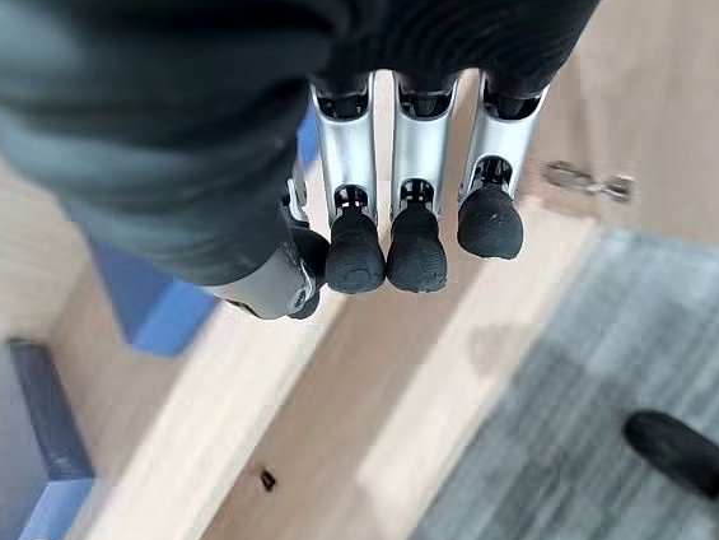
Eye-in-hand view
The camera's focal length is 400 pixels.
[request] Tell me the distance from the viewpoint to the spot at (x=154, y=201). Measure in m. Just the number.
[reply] 0.055
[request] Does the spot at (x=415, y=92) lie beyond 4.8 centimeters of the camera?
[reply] yes
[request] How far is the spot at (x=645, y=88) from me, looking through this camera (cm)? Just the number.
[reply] 33.7
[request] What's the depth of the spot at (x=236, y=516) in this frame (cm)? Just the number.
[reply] 69.8
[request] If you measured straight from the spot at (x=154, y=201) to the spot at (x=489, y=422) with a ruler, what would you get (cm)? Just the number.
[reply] 65.2
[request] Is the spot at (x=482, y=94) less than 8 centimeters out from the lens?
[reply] no
